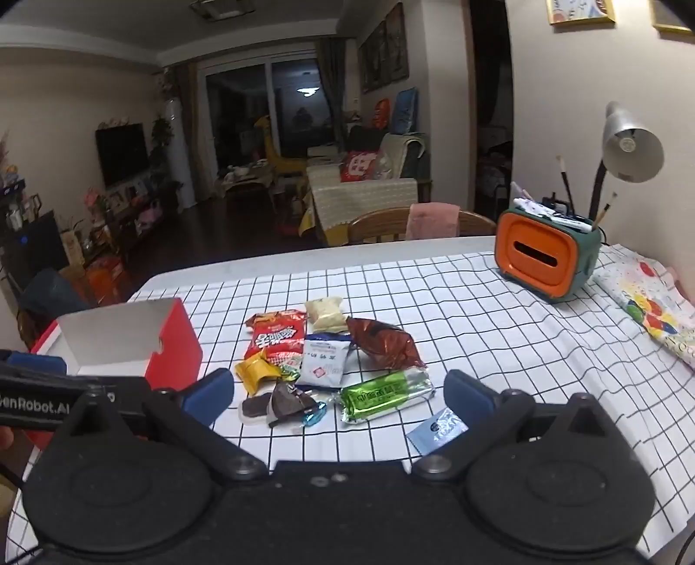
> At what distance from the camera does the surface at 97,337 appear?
About 44 cm
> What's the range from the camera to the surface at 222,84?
About 396 cm
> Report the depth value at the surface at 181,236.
About 330 cm
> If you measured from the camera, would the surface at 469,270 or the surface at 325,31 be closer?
The surface at 469,270
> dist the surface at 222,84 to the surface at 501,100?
About 404 cm
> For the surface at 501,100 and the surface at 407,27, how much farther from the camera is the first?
About 150 cm
